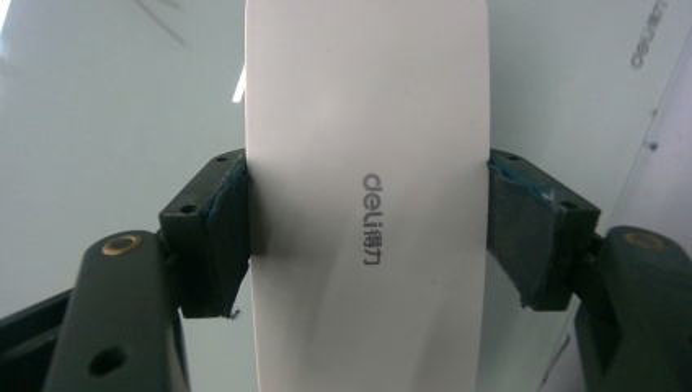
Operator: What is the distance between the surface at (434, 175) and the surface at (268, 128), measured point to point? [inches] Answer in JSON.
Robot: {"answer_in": 2}
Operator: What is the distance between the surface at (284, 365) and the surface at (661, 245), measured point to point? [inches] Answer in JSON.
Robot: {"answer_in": 4}
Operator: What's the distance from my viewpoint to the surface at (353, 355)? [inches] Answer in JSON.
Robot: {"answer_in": 4}
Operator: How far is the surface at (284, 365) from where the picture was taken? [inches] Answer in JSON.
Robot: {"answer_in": 4}
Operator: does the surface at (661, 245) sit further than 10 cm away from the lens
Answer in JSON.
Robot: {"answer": false}
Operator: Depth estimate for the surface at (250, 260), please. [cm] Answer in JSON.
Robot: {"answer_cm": 10}
